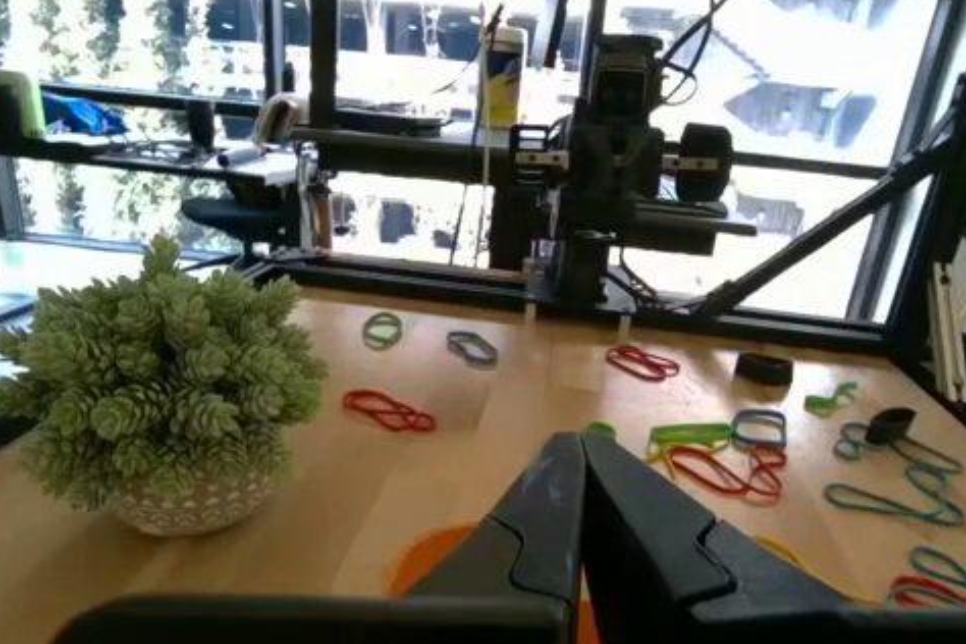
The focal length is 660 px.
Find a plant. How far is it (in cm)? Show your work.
Location: (166, 382)
Opposite edges: (126, 278), (170, 494)
Size in the image = √((170 − 126)² + (494 − 278)²) = 220 px
Real size ≈ 10.4 cm
Depth = focal length × real size ÷ size in the image = 660 × 10.4 ÷ 220 = 31.2 cm
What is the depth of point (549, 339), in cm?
68.9
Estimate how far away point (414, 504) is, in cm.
39.9
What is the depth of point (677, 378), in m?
0.62
